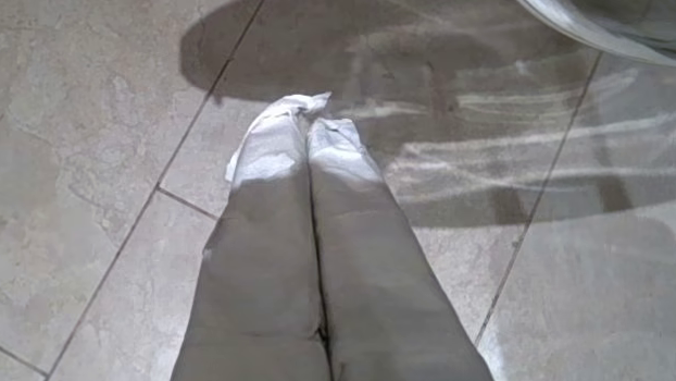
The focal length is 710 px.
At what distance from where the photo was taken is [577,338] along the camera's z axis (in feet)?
2.243

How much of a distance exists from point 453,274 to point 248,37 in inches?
12.51

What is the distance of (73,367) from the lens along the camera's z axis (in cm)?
63.9

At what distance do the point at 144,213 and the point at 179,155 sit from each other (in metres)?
0.069

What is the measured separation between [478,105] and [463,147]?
4.9cm

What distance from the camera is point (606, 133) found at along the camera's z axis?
2.430 ft

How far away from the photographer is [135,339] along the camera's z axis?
64.9 cm

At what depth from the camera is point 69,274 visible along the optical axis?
661 mm

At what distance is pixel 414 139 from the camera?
72.5cm

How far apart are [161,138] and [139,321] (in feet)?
0.602

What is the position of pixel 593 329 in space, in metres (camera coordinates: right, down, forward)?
(0.231, 0.127, 0.687)

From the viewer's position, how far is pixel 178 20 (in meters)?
0.740

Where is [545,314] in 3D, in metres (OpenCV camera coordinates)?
(0.188, 0.114, 0.688)

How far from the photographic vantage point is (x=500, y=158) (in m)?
0.726

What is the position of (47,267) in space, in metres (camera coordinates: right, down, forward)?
(-0.283, 0.075, 0.662)

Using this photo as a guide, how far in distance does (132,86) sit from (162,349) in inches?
10.65

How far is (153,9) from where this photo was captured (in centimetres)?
74.2
